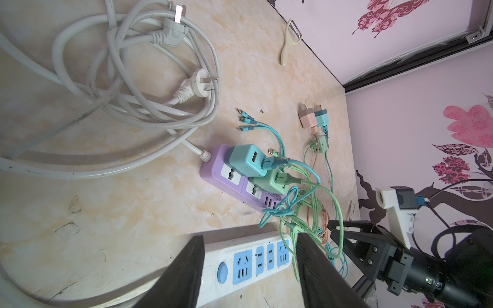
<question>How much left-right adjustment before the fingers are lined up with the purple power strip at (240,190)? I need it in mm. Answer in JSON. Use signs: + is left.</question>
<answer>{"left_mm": 10}</answer>
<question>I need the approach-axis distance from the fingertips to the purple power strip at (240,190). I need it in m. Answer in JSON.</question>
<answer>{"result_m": 0.132}</answer>
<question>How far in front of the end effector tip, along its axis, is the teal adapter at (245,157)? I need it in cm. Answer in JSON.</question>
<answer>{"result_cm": 11.5}</answer>
